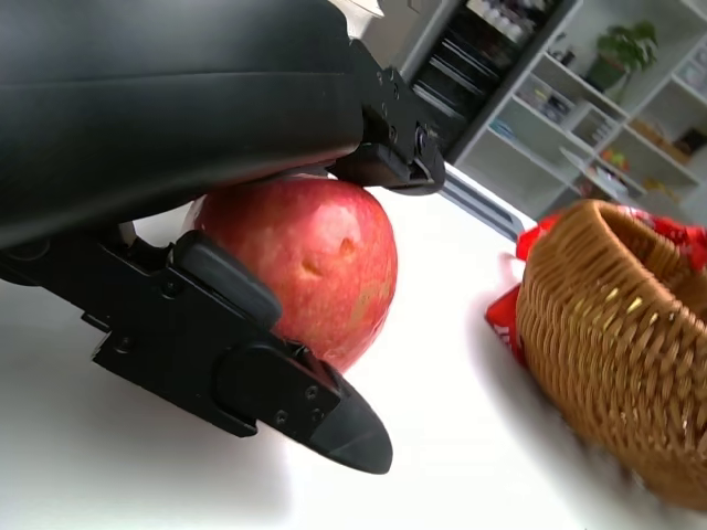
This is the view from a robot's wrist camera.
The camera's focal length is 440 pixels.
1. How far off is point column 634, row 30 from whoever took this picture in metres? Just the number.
2.58
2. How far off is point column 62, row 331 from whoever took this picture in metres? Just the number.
0.14
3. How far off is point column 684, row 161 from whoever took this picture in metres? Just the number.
2.71
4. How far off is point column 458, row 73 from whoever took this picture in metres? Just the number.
2.33
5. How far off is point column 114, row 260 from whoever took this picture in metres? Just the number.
0.08
